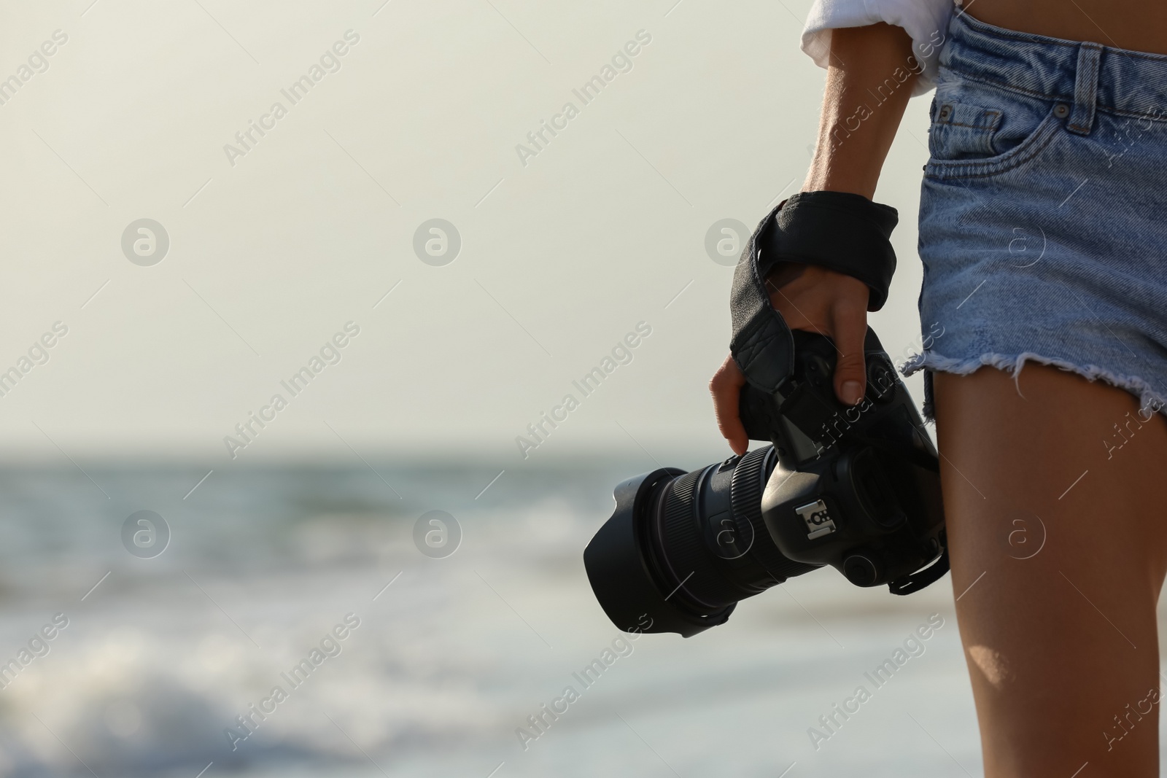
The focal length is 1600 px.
the professional camera observed depth	925 mm
the black camera strap at pixel column 804, row 243 z-depth	877 mm
proximity winner the belt loop vs the camera lens	the belt loop
the spot at column 1014, row 437 z distance from camera	783 mm
depth gap the spot at column 783, row 486 vs the spot at column 987, row 389	127 mm
distance camera to the spot at column 833, row 334	875 mm
